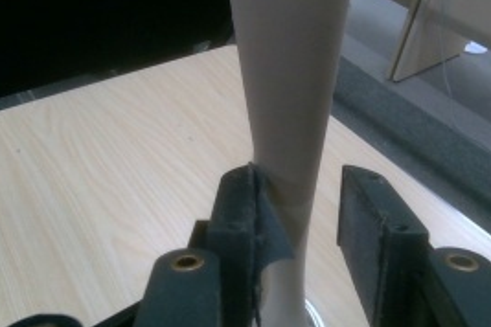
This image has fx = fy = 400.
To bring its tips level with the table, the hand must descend 28.9 centimetres.
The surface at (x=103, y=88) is 0.0 centimetres above the table.
